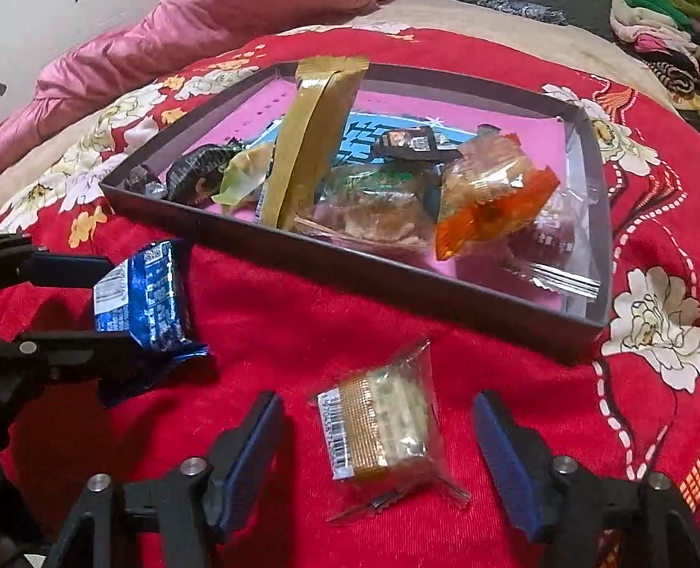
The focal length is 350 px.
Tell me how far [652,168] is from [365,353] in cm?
28.7

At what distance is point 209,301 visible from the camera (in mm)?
153

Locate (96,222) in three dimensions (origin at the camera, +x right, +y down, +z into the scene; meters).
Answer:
(-0.173, -0.044, 0.189)

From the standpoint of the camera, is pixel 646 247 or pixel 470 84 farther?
pixel 470 84

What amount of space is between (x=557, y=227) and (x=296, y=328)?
11.2cm

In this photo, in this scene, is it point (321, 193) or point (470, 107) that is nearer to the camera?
point (321, 193)

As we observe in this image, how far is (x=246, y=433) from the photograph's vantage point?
0.291ft

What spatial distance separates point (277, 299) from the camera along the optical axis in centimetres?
14.3

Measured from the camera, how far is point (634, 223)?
0.466 feet

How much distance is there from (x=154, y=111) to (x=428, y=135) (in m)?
0.31

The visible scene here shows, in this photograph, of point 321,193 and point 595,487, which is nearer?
point 595,487

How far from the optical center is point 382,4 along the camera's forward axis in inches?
38.17

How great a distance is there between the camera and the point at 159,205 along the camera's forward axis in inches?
6.43

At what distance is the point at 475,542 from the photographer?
81mm

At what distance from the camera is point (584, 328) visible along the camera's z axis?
97mm

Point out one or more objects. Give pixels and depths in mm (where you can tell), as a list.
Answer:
- pink quilt [214,21]
- small clear-wrapped cracker packet [379,429]
- long gold bar [310,139]: 144 mm
- tray [384,270]: 122 mm
- orange packet [493,202]: 103 mm

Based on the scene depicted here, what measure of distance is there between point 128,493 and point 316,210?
13.2 centimetres

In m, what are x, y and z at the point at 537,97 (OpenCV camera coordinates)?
(0.150, -0.158, 0.227)
